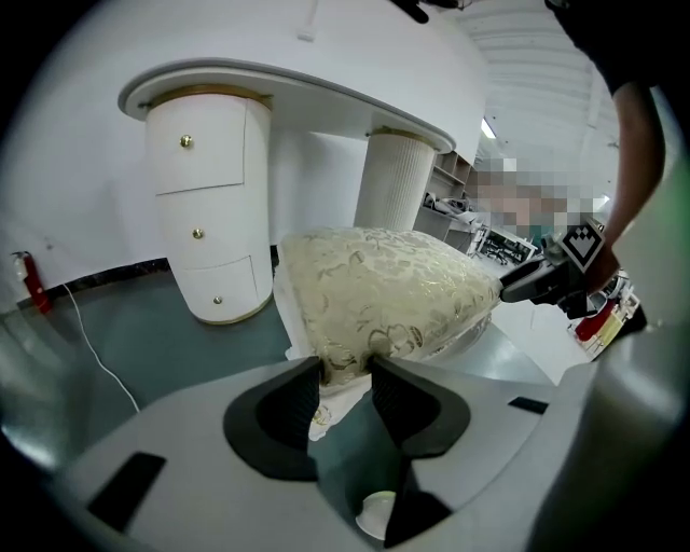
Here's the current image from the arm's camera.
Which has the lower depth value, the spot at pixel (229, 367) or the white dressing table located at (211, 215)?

the white dressing table located at (211, 215)

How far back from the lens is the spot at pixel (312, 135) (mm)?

The depth is 679 millimetres.

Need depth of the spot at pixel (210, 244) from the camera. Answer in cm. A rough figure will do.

Depth: 36 centimetres.

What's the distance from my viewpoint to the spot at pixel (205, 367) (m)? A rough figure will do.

The camera is 0.37 metres from the spot at pixel (205, 367).

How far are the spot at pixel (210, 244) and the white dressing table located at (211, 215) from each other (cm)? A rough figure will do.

I get 8 centimetres.

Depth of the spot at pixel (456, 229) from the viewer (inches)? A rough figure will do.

Close to 40 inches.

